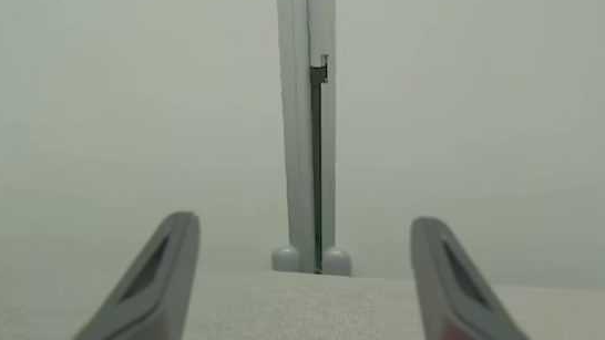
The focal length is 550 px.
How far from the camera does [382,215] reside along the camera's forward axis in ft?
2.300

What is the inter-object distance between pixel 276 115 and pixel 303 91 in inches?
1.79

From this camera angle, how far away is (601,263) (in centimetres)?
66.3

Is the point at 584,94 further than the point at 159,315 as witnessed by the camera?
Yes

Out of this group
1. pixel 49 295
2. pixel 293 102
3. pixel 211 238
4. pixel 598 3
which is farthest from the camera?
pixel 211 238

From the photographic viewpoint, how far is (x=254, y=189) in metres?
0.720

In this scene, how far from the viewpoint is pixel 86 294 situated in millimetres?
416

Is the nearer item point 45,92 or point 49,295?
point 49,295

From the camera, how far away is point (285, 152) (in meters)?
0.696

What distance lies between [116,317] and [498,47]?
1.975ft

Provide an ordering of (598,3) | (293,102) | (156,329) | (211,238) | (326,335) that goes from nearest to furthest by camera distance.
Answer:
(156,329) < (326,335) < (598,3) < (293,102) < (211,238)

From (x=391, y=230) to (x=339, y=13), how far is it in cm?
27.9

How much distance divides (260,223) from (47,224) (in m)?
0.327

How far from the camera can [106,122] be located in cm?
72.7

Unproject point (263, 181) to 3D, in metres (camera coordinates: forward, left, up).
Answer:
(0.713, 0.052, -0.015)

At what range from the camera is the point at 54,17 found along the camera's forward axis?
693 mm

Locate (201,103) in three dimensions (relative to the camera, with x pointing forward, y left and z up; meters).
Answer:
(0.695, 0.128, 0.083)

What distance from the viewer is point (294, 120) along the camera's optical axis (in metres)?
0.682

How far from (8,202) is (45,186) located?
73 mm

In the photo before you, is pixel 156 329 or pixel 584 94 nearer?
pixel 156 329

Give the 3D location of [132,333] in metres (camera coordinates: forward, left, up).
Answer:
(0.077, 0.025, -0.024)

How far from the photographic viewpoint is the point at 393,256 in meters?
0.717

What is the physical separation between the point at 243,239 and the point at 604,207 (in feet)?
1.509
